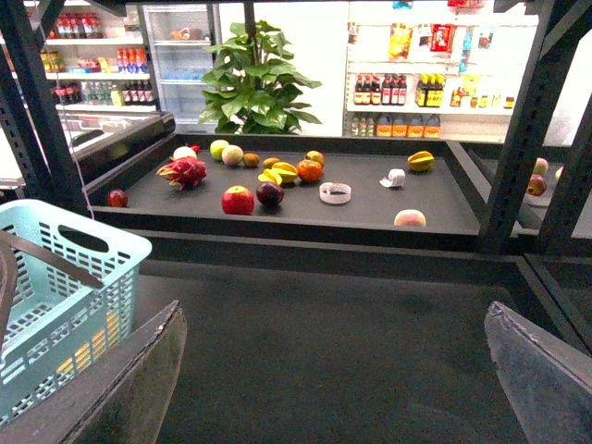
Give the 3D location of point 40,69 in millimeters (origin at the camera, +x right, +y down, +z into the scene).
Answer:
(-552, -336, 784)

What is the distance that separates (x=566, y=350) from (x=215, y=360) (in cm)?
61.4

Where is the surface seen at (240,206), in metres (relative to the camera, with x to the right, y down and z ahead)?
(-0.161, -0.056, 1.056)

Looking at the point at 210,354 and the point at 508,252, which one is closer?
the point at 210,354

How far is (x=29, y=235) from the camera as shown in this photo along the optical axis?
0.666 metres

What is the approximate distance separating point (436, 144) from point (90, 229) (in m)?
1.252

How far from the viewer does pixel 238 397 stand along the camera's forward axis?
0.563 meters

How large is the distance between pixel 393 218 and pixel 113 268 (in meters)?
0.709

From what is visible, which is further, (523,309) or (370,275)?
(370,275)

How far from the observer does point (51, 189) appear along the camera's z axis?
35.91 inches

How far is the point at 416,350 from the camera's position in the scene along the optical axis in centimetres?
63.3

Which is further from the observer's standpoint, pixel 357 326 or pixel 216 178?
pixel 216 178

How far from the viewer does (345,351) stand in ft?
2.080

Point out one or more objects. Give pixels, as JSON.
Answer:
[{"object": "potted plant", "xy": [260, 75]}, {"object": "basket", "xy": [65, 278]}]

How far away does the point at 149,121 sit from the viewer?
158.3 centimetres

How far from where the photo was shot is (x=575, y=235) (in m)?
0.829

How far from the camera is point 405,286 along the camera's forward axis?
0.778 m

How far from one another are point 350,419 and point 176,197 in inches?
34.96
